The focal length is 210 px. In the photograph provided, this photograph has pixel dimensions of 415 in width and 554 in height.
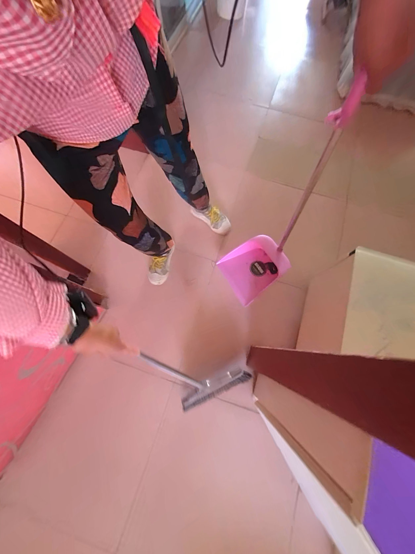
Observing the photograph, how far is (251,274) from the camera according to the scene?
1.01m

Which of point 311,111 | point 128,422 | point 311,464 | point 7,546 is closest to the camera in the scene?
point 311,464

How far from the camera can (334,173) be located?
1.28m

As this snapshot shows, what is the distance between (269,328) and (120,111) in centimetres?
95.1

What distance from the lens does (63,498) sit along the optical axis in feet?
3.20

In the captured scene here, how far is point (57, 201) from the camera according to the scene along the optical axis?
3.665ft

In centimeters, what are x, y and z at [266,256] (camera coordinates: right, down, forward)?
(28.4, -9.7, 102.9)

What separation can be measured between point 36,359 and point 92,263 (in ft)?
1.82

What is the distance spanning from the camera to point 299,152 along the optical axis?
1587mm

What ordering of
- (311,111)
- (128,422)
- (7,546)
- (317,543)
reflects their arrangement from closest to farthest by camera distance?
1. (317,543)
2. (7,546)
3. (128,422)
4. (311,111)

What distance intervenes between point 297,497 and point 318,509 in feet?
0.63

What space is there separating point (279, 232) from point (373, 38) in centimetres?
102.8

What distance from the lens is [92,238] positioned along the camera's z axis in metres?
1.19

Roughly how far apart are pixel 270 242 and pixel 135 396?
120.4 cm

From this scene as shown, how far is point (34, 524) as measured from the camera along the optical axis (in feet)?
2.94

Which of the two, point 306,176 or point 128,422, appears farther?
point 306,176

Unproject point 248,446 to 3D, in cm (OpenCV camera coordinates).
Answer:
(16.3, 67.2, 84.5)

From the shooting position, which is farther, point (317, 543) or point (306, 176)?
point (306, 176)

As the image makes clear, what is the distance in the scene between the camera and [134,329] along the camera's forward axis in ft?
3.74

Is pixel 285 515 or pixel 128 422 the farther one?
pixel 128 422

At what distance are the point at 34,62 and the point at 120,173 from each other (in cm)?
43.5

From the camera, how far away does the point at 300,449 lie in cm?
47.5

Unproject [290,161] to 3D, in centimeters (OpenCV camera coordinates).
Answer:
(62.8, -87.4, 161.7)
